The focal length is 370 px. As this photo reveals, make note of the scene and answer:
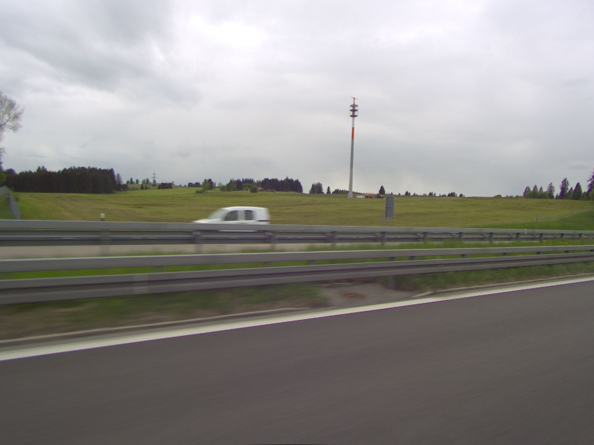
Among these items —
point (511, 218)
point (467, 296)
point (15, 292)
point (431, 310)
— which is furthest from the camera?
point (511, 218)

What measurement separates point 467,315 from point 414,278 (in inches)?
88.2

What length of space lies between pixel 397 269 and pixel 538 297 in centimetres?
318

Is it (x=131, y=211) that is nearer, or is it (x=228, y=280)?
(x=228, y=280)

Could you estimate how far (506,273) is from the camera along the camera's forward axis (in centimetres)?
1030

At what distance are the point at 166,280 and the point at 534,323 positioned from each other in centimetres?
586

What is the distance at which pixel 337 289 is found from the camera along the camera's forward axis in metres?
8.63

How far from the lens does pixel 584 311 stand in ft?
22.3

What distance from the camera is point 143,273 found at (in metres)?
6.54

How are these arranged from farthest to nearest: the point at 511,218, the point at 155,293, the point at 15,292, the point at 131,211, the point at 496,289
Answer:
1. the point at 511,218
2. the point at 131,211
3. the point at 496,289
4. the point at 155,293
5. the point at 15,292

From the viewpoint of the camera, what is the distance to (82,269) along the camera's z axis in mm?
5373

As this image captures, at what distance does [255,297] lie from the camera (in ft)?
20.9

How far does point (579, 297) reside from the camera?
27.4 feet

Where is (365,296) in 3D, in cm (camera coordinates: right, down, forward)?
(149, 157, 803)

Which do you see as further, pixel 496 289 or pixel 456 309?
pixel 496 289

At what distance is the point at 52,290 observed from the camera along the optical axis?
497 centimetres

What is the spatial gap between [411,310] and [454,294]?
7.54 ft

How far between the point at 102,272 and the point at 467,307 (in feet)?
21.9

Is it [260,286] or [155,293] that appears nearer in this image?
[155,293]

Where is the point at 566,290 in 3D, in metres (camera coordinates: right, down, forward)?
(6.64, 1.62, 9.10)

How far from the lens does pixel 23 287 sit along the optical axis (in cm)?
478

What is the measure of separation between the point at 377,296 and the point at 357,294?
1.43ft

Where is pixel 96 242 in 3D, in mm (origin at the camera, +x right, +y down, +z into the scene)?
(-4339, 416, 7841)
